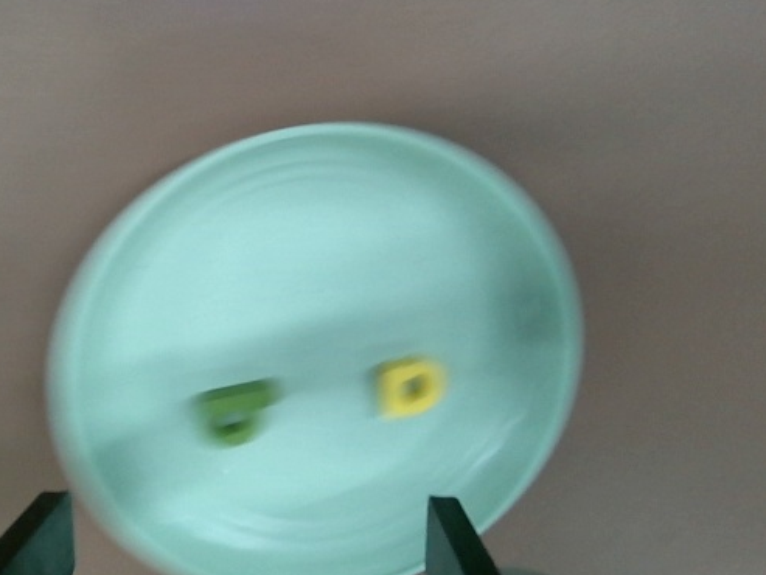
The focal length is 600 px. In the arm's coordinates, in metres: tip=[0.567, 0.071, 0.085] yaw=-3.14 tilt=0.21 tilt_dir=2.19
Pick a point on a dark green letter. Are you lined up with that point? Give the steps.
Dark green letter: at (235, 412)
Where the gripper would land: (240, 379)
Gap right in the picture ≈ -0.002 m
Gap up in the picture ≈ -0.013 m
Picture right, in the arm's axes = (cos(yaw), sin(yaw)) = (cos(-3.14), sin(-3.14)) = (-1.000, -0.002)
Picture up, in the arm's axes = (-sin(yaw), cos(yaw)) = (0.002, -1.000)
Move = gap right × picture right + gap up × picture up = -0.002 × (-1.000, -0.002) + (-0.013) × (0.002, -1.000) = (0.002, 0.013) m
New position = tip + move = (0.567, 0.071) + (0.002, 0.013) = (0.569, 0.084) m
Distance to move = √(0.002² + 0.013²) = 0.013 m
Lined up (within 0.02 m)? 0.013 < 0.02, so yes
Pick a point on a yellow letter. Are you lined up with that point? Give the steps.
Yellow letter: at (407, 386)
Where the gripper would land: (240, 379)
Gap right in the picture ≈ 0.071 m
Gap up in the picture ≈ -0.008 m
Picture right, in the arm's axes = (cos(yaw), sin(yaw)) = (cos(-3.14), sin(-3.14)) = (-1.000, -0.002)
Picture up, in the arm's axes = (-sin(yaw), cos(yaw)) = (0.002, -1.000)
Move = gap right × picture right + gap up × picture up = 0.071 × (-1.000, -0.002) + (-0.008) × (0.002, -1.000) = (-0.071, 0.008) m
New position = tip + move = (0.567, 0.071) + (-0.071, 0.008) = (0.496, 0.079) m
Distance to move = √((-0.071)² + 0.008²) = 0.071 m
Lined up (within 0.02 m)? 0.071 ≥ 0.02, so no
